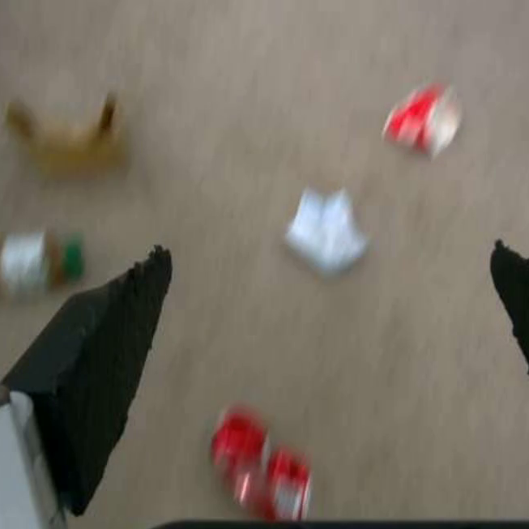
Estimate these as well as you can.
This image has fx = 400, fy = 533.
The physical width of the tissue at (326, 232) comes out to 11.5 centimetres.
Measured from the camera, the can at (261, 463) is 42.4 centimetres away.
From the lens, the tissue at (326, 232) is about 62.3 centimetres away.
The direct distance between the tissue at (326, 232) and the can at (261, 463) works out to 29.2 centimetres.
